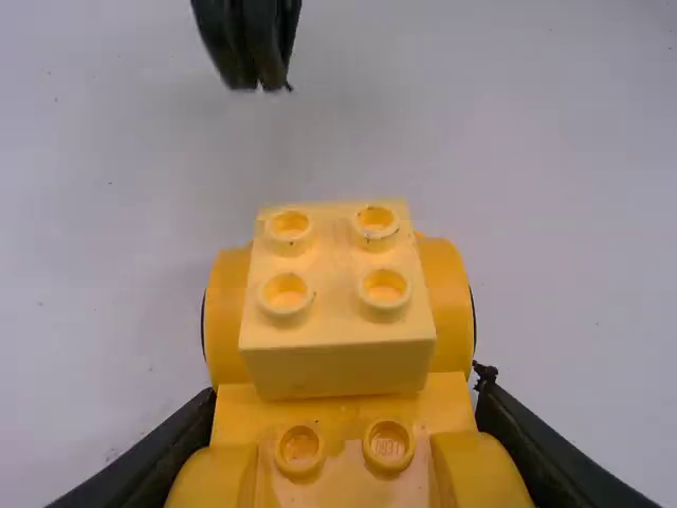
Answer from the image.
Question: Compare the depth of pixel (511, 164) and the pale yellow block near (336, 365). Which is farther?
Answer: Pixel (511, 164).

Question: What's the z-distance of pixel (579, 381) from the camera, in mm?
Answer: ~105 millimetres.

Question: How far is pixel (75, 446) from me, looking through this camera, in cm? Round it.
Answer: ~10 centimetres.

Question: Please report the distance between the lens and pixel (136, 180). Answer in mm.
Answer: ~151 millimetres.

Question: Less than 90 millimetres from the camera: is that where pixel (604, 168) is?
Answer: No.

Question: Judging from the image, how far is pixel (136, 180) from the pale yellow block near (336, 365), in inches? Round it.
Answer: ~5 inches.

